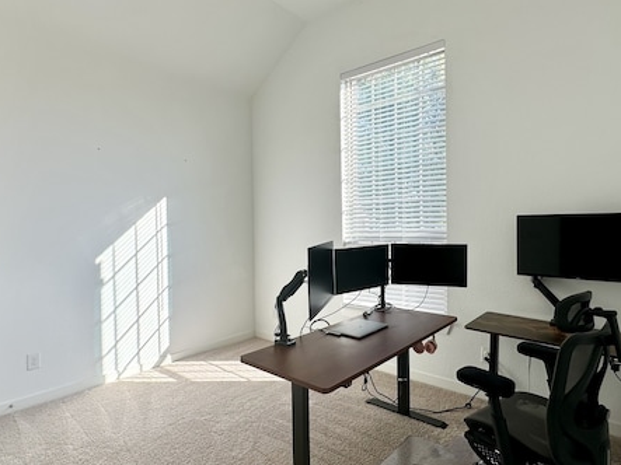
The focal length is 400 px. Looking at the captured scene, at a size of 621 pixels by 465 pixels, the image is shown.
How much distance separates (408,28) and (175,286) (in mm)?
3295

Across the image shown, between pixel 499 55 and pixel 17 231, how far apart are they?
3.90 m

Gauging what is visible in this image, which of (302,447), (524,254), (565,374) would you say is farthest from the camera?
(524,254)

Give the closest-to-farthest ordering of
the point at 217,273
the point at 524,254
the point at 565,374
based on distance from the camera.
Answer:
the point at 565,374, the point at 524,254, the point at 217,273

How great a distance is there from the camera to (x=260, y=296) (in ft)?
15.8

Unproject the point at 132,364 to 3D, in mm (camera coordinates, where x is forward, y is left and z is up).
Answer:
(3824, 1685, -1257)

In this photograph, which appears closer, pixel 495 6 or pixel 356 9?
pixel 495 6

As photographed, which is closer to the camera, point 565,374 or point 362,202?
point 565,374

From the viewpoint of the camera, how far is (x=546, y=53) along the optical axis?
2.73 metres

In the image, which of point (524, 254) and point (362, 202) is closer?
point (524, 254)

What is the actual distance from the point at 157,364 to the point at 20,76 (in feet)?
9.10

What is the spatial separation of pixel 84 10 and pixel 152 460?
335 centimetres

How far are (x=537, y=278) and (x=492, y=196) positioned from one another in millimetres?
678

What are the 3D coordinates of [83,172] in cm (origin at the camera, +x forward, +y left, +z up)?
(346, 195, 51)

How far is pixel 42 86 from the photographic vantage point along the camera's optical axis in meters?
3.23

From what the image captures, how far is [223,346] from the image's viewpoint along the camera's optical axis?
4546 mm

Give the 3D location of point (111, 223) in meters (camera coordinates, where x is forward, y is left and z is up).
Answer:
(3.65, 1.80, 0.08)

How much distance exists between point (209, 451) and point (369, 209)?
7.75 ft

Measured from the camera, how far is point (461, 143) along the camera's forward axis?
314cm

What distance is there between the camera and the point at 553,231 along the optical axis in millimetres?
2577

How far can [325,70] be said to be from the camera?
4.01 metres

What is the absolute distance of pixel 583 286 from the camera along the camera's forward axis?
2655 mm

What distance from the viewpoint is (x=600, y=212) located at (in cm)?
255
